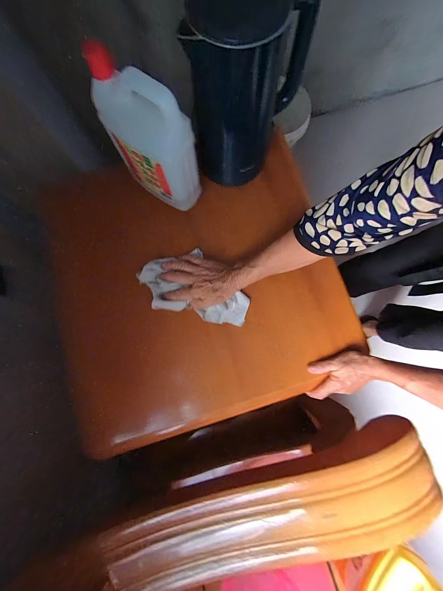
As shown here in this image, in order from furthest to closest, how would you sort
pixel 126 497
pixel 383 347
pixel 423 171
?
pixel 383 347, pixel 126 497, pixel 423 171

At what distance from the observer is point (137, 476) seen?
0.56 m

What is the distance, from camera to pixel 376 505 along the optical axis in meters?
0.33

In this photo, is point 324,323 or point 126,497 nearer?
point 324,323

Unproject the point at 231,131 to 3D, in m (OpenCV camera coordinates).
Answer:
(0.021, -0.348, 0.470)

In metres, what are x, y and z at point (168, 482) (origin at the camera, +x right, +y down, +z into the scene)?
(-0.136, 0.476, 0.563)

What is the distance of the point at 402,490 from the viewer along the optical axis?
327 millimetres

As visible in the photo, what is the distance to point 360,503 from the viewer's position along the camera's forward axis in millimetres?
326

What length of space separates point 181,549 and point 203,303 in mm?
397

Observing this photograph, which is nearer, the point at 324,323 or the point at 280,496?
the point at 280,496

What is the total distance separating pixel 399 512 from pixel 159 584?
381mm

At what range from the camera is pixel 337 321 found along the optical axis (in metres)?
0.44

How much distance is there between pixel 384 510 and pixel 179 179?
23.38 inches

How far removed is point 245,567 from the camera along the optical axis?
0.34 meters

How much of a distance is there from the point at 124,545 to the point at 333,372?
0.44 meters

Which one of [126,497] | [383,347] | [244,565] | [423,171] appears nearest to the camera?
[423,171]

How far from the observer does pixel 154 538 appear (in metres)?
0.35

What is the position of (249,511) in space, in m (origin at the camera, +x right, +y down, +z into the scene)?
(0.044, 0.338, 0.347)

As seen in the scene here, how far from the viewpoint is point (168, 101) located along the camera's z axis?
26.5 centimetres

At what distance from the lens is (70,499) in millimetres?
482

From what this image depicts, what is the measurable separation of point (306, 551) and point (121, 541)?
0.936 feet

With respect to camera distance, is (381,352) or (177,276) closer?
(177,276)

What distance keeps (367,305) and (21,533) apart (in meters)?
1.14
